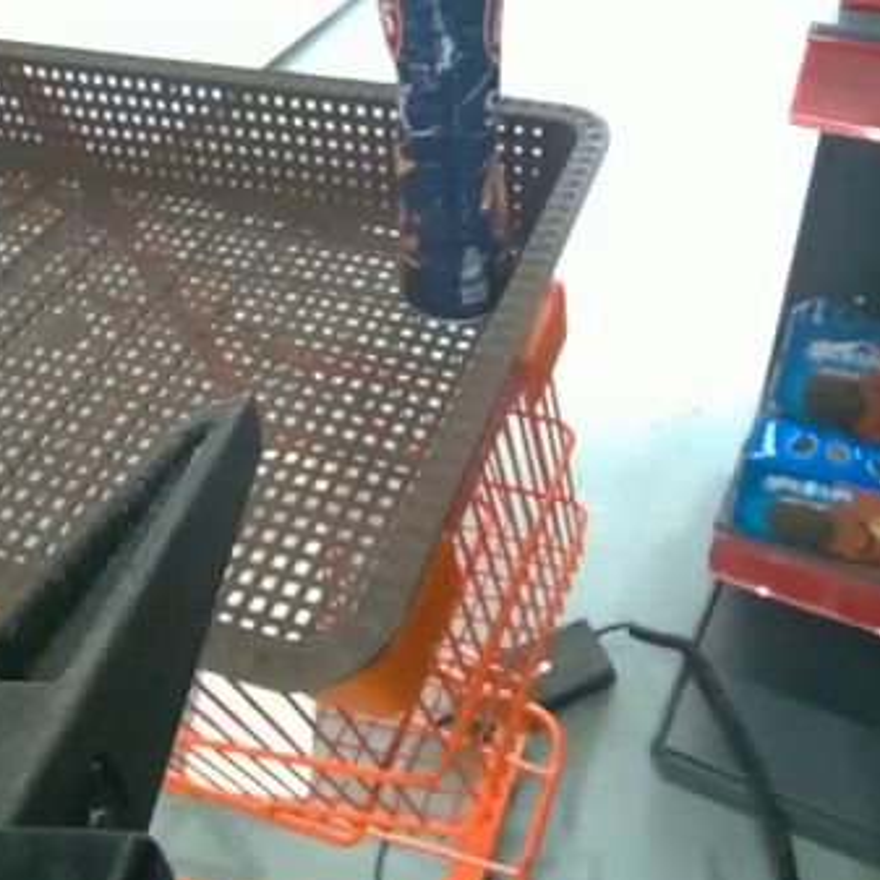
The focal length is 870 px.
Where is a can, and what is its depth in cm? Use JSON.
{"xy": [447, 43], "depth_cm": 35.2}
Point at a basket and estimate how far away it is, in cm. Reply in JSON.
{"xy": [40, 246], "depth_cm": 52.4}
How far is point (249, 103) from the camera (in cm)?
52.0
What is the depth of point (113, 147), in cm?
55.7
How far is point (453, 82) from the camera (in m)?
0.365
